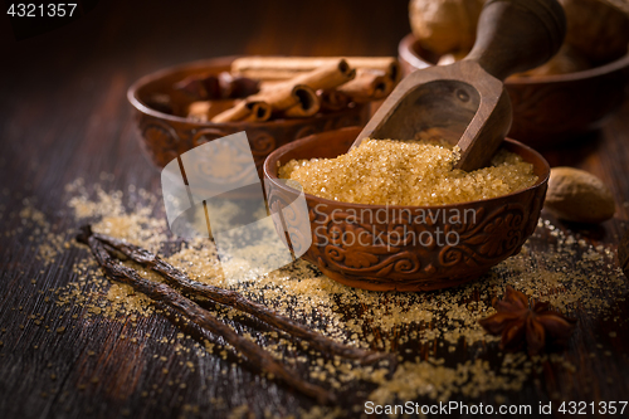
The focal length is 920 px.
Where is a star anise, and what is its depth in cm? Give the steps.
Position in the image: (527, 324)
Edge pixels: (479, 320), (571, 331)
Size in the image = sqrt((571 - 479)^2 + (331 - 320)^2) = 93 px
Physical size ≈ 3.1 cm
Distance from the camera = focal length * physical size / size in the image = 920 * 3.1 / 93 = 30.7 cm
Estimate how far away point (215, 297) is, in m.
0.336
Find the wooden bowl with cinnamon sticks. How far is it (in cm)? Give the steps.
Position in the image: (256, 100)
Edge pixels: (137, 117), (396, 82)
Size in the image = sqrt((396 - 137)^2 + (117 - 82)^2) = 261 px
Physical size ≈ 11.6 cm
Distance from the camera = focal length * physical size / size in the image = 920 * 11.6 / 261 = 40.9 cm
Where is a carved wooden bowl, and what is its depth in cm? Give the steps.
Position in the image: (405, 229)
Edge pixels: (269, 204), (526, 237)
Size in the image = sqrt((526 - 269)^2 + (237 - 204)^2) = 259 px
Physical size ≈ 9.0 cm
Distance from the camera = focal length * physical size / size in the image = 920 * 9.0 / 259 = 32.0 cm
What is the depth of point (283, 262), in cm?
36.4
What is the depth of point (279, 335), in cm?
31.9
